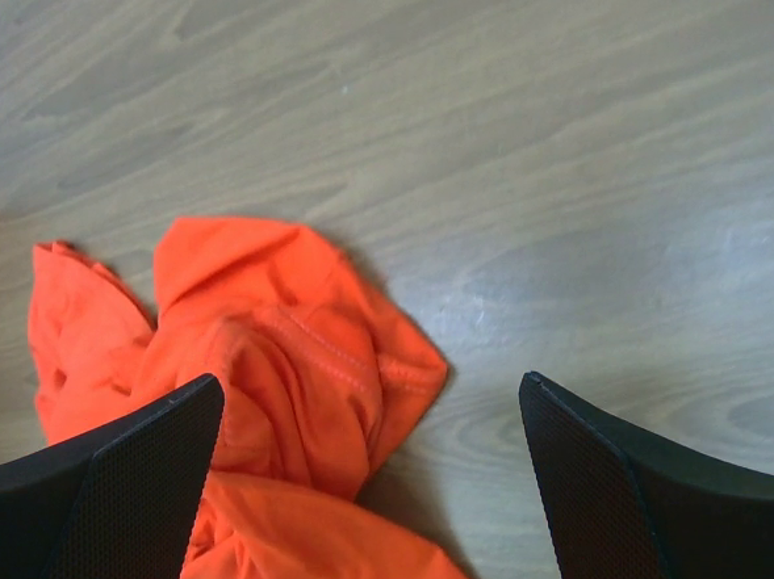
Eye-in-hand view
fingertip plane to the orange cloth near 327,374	1.8 inches.
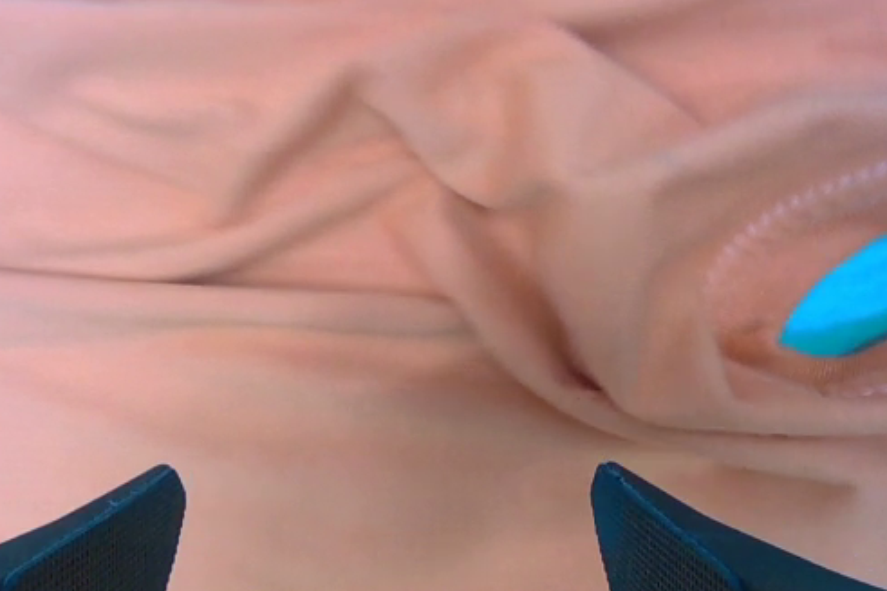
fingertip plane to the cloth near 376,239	3.2 inches.
